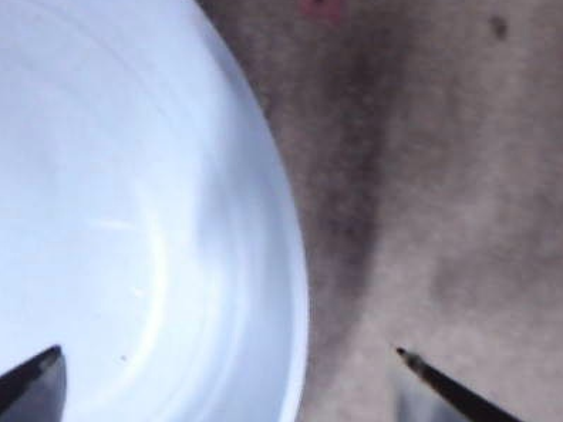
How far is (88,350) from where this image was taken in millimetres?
183

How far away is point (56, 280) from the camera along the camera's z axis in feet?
0.589

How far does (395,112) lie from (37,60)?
0.092 m

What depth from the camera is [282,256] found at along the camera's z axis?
0.155 m

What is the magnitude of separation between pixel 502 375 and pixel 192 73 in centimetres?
10.3

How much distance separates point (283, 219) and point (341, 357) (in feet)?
0.134

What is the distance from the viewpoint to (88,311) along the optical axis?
7.06 inches

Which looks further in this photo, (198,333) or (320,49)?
(198,333)

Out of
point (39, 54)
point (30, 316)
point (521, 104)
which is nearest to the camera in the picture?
point (521, 104)

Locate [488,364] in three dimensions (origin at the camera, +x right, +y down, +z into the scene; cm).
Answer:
(4.9, 3.7, 15.5)

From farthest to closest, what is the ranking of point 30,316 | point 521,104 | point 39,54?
point 30,316 → point 39,54 → point 521,104

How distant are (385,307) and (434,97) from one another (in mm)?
51

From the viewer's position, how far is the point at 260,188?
0.155 metres

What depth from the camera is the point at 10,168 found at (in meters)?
0.174

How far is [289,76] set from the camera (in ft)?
0.491

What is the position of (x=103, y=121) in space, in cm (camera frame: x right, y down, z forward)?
(-4.6, -2.3, 16.4)

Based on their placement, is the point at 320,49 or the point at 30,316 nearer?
the point at 320,49

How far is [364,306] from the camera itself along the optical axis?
0.159 m

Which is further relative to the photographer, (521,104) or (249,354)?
(249,354)

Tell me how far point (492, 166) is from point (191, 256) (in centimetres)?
7.6

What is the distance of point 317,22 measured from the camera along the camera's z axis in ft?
0.476

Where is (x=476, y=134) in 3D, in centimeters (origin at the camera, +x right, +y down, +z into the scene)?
(4.2, -1.6, 14.3)
